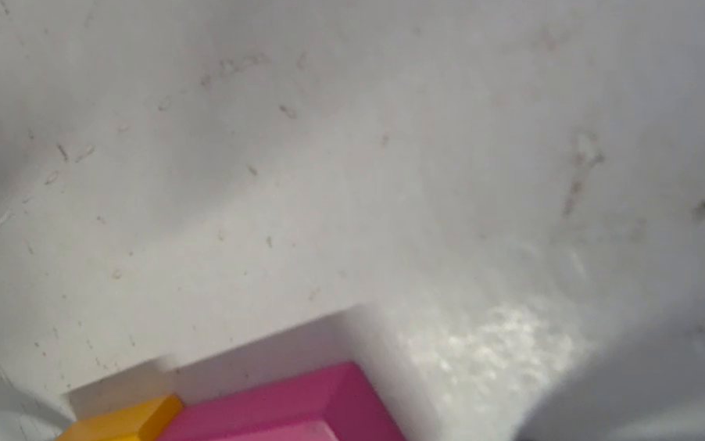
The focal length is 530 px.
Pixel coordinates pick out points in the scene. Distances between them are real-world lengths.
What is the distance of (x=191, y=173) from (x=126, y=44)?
0.087 ft

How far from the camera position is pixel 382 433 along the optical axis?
4.30 inches

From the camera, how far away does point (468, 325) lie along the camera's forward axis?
95 millimetres

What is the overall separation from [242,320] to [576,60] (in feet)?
0.27

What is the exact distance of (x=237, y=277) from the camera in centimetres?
11.2

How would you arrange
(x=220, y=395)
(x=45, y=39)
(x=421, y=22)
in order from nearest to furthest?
(x=421, y=22) → (x=45, y=39) → (x=220, y=395)

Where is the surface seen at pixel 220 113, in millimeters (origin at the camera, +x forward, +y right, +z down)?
(95, -25, -19)

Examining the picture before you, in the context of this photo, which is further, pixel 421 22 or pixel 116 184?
pixel 116 184

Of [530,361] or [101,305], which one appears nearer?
[530,361]

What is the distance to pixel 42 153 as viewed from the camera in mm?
120

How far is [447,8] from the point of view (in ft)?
0.24

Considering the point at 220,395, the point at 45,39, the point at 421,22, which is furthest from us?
the point at 220,395

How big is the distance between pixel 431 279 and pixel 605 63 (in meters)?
0.04

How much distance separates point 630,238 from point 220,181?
0.227 ft

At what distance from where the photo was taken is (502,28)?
2.82 inches

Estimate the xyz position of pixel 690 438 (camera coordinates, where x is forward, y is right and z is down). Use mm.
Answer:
(89, 50, 30)

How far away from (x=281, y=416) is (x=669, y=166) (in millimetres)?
77

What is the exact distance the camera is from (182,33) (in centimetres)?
9.0

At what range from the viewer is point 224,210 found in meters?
0.10

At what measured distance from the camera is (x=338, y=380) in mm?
107

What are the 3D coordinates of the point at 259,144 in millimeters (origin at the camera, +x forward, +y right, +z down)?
(95, -17, -13)

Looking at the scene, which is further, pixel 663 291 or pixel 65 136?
pixel 65 136
